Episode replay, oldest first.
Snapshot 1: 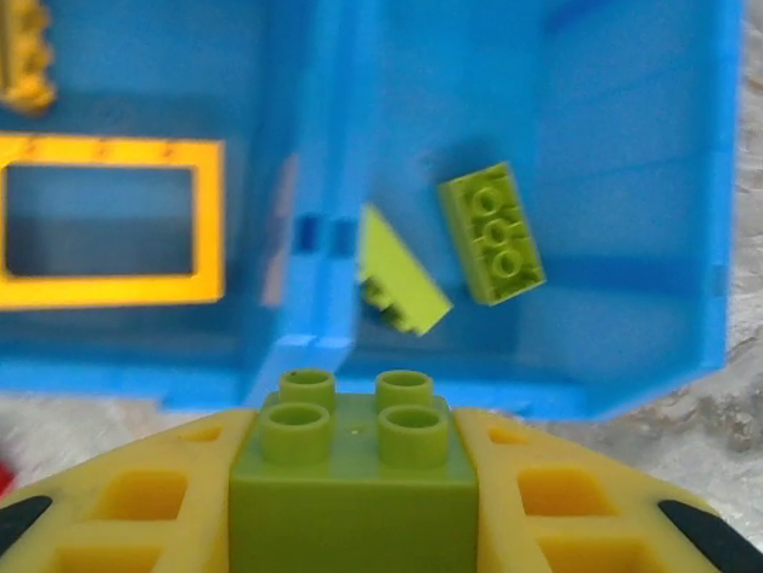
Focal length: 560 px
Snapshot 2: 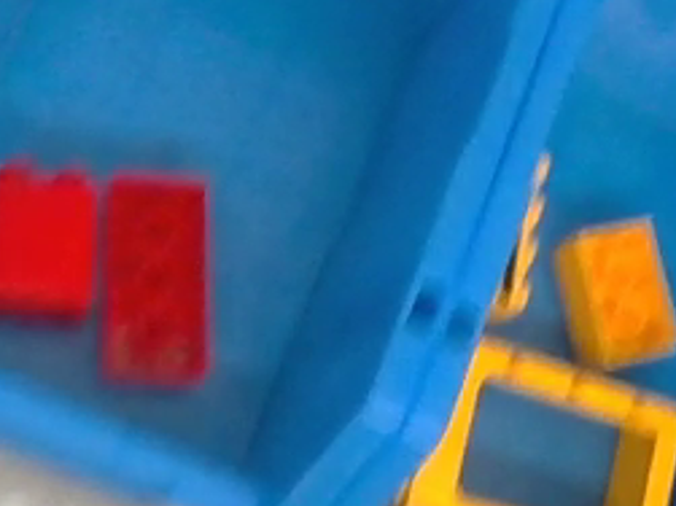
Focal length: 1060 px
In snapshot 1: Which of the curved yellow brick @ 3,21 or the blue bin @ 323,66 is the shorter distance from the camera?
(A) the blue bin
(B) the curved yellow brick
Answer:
A
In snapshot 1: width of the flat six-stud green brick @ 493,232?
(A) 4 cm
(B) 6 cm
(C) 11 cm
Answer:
A
